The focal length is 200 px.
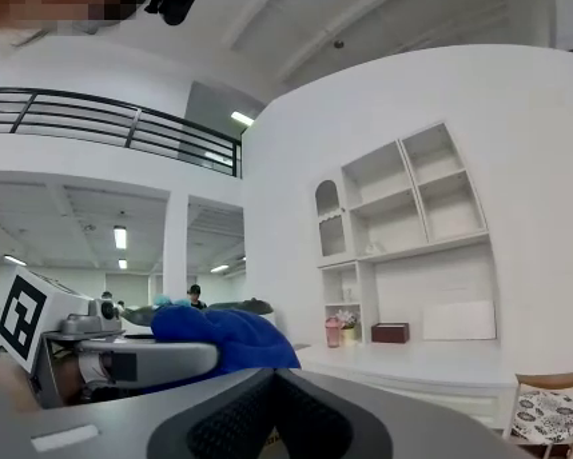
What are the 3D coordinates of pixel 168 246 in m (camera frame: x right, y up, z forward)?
(-1.269, -0.150, 1.980)

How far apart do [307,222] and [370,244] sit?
0.742 metres

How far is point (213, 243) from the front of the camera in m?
4.394

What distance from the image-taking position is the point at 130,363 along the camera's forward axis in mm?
103

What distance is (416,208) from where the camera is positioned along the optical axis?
1.181 meters

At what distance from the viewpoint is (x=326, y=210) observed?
1389mm

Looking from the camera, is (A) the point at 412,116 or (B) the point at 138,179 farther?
(B) the point at 138,179

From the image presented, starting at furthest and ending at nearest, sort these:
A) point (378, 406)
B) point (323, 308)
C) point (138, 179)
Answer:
point (138, 179), point (323, 308), point (378, 406)

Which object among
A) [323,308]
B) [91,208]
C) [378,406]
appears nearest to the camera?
[378,406]

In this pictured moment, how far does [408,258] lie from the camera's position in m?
1.162

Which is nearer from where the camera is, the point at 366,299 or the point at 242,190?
the point at 366,299

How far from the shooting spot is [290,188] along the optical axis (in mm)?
2096

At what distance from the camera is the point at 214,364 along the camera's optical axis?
13.1cm

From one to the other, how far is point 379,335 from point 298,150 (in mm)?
1864

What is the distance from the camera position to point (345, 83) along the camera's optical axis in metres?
1.795

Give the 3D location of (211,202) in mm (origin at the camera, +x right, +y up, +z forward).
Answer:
(-977, 378, 2574)

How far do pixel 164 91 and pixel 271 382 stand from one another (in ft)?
13.370

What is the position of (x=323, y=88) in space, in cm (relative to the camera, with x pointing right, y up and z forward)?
(40.5, 152.7, 200.3)

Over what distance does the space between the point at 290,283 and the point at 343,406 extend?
184.2cm

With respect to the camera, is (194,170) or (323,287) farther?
(194,170)

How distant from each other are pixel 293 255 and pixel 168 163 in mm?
1861

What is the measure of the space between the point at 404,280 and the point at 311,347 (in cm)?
71.6

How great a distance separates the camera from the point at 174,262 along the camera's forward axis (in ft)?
6.422
